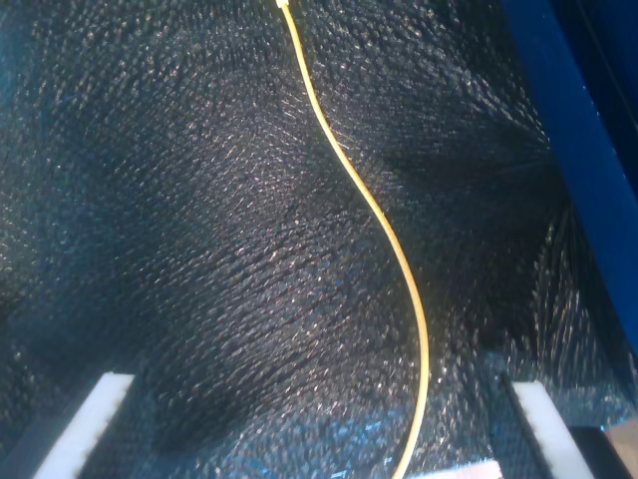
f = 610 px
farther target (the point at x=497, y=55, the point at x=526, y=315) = The point at x=497, y=55
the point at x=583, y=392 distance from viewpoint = 47.0 centimeters
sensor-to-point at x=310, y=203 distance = 53.2 centimeters
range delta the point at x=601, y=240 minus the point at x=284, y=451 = 12.3 centimeters
